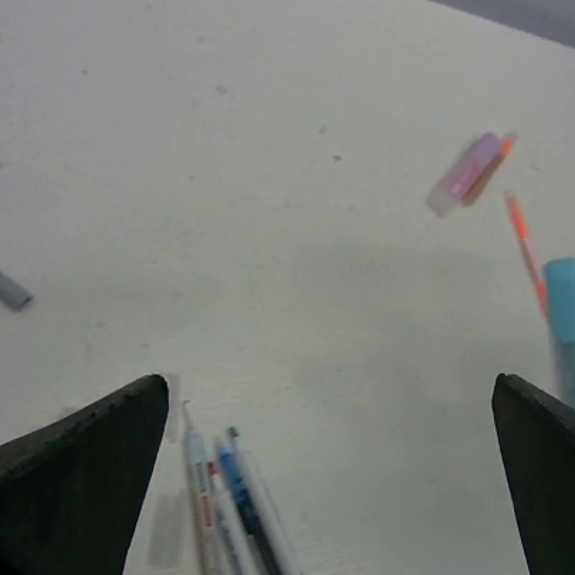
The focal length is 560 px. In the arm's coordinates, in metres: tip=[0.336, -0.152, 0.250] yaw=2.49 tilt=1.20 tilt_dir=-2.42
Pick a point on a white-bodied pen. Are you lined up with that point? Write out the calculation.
White-bodied pen: at (283, 550)
Spot straight below the gripper: (181, 431)
Error right in the image ≈ 0.069 m
Error up in the image ≈ -0.074 m
Image right, in the arm's axes = (cos(yaw), sin(yaw)) = (cos(2.49), sin(2.49)) = (-0.795, 0.606)
Image up, in the arm's axes = (-sin(yaw), cos(yaw)) = (-0.606, -0.795)
Move = error right × image right + error up × image up = 0.069 × (-0.795, 0.606) + (-0.074) × (-0.606, -0.795) = (-0.010, 0.101) m
New position = tip + move = (0.336, -0.152) + (-0.010, 0.101) = (0.326, -0.051) m
Distance to move = √((-0.010)² + 0.101²) = 0.101 m
Lined up (within 0.02 m)? 0.101 ≥ 0.02, so no
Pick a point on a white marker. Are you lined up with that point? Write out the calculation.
White marker: at (195, 450)
Spot straight below the gripper: (181, 431)
Error right in the image ≈ 0.009 m
Error up in the image ≈ -0.012 m
Image right, in the arm's axes = (cos(yaw), sin(yaw)) = (cos(2.49), sin(2.49)) = (-0.795, 0.606)
Image up, in the arm's axes = (-sin(yaw), cos(yaw)) = (-0.606, -0.795)
Move = error right × image right + error up × image up = 0.009 × (-0.795, 0.606) + (-0.012) × (-0.606, -0.795) = (0.000, 0.015) m
New position = tip + move = (0.336, -0.152) + (0.000, 0.015) = (0.336, -0.137) m
Distance to move = √(0.000² + 0.015²) = 0.015 m
Lined up (within 0.02 m)? 0.015 < 0.02, so yes
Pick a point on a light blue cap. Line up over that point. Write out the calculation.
Light blue cap: at (567, 276)
Spot straight below the gripper: (181, 431)
Error right in the image ≈ 0.166 m
Error up in the image ≈ 0.076 m
Image right, in the arm's axes = (cos(yaw), sin(yaw)) = (cos(2.49), sin(2.49)) = (-0.795, 0.606)
Image up, in the arm's axes = (-sin(yaw), cos(yaw)) = (-0.606, -0.795)
Move = error right × image right + error up × image up = 0.166 × (-0.795, 0.606) + 0.076 × (-0.606, -0.795) = (-0.178, 0.040) m
New position = tip + move = (0.336, -0.152) + (-0.178, 0.040) = (0.158, -0.112) m
Distance to move = √((-0.178)² + 0.040²) = 0.182 m
Lined up before the move (within 0.02 m)? 0.182 ≥ 0.02, so no
